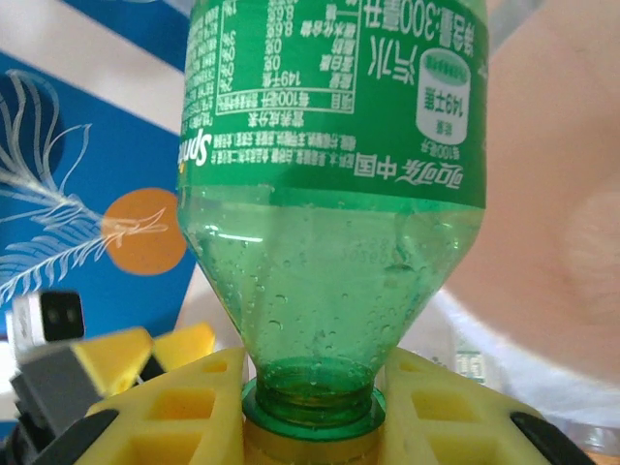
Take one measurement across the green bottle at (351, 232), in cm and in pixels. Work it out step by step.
Real span ≈ 5.7 cm
Edge pixels: (183, 232), (477, 232)
Apparent span = 477 - 183 = 294 px
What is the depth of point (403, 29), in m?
0.061
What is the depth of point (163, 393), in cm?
6.9
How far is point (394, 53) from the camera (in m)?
0.061
